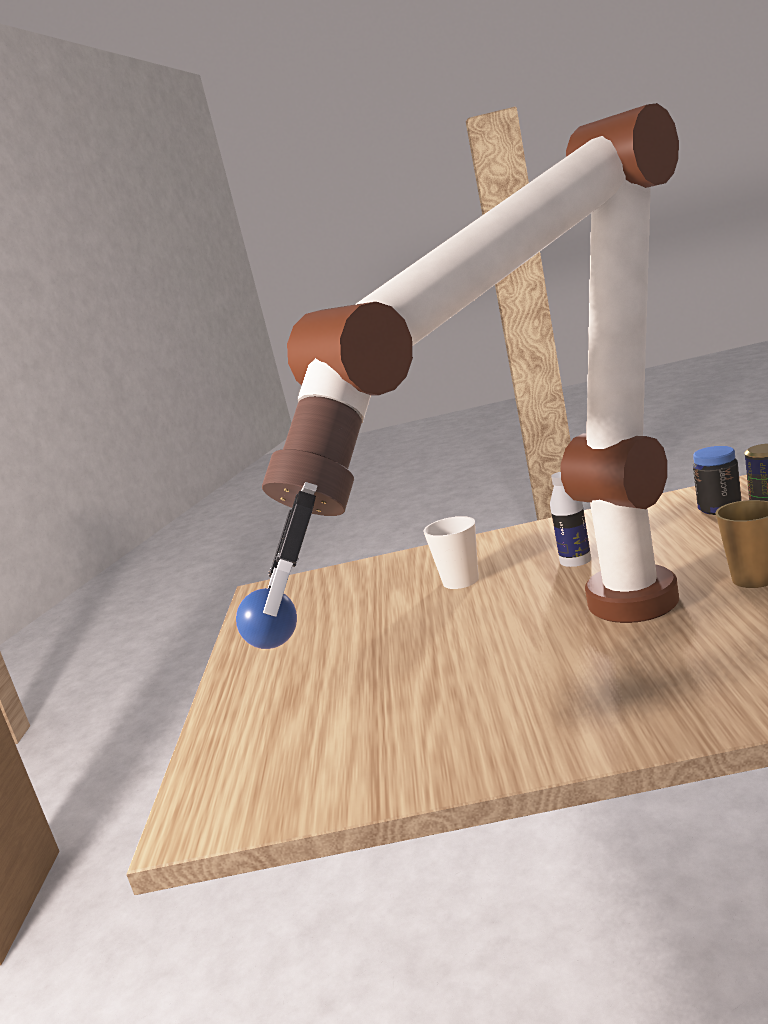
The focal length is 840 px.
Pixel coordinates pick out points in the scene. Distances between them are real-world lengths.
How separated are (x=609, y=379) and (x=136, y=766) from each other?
5.816 feet

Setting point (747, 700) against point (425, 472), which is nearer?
point (747, 700)

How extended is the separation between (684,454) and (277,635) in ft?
10.92

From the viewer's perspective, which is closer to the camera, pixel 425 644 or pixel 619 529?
pixel 619 529

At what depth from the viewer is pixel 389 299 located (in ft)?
2.81

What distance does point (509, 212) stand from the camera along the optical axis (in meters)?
0.92

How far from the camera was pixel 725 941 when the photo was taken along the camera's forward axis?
134.3 centimetres

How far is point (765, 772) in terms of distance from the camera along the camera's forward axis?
66.59 inches

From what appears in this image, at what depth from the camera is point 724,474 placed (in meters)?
1.33

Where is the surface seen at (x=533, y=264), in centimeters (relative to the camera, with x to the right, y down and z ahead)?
(48.9, -81.0, 273.3)

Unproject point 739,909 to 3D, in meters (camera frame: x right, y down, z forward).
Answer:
(0.594, 0.664, 1.395)

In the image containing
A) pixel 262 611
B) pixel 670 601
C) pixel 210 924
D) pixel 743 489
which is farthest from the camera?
pixel 210 924

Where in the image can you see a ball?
(265, 624)

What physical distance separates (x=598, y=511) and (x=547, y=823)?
88.6cm

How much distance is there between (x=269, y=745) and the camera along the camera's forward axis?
1.00 metres

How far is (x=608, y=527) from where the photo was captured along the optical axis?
3.516ft

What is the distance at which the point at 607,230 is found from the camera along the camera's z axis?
39.65 inches

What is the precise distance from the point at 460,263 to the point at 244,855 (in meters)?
0.65
